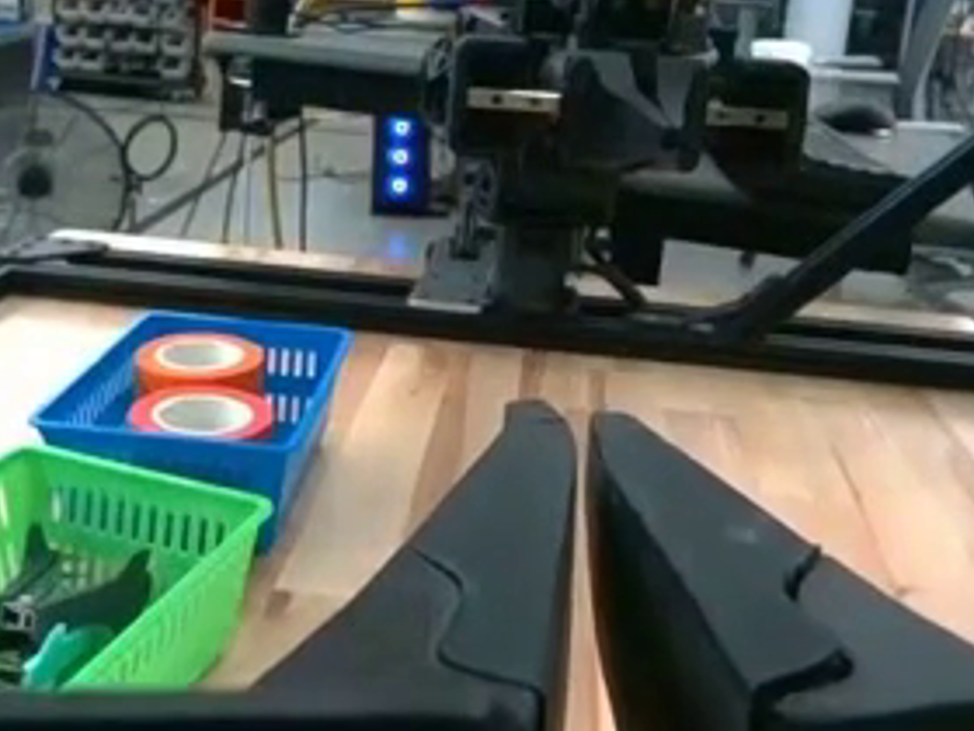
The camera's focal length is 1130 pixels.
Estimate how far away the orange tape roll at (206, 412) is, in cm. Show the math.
Physical size ≈ 6.6 cm
Edges: (130, 414), (273, 414)
Apparent size = 273 - 130 = 143 px
Distance = focal length * physical size / apparent size = 1130 * 6.6 / 143 = 52.2 cm
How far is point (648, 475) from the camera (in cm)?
9.0
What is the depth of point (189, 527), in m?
0.420
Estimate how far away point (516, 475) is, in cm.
9.0
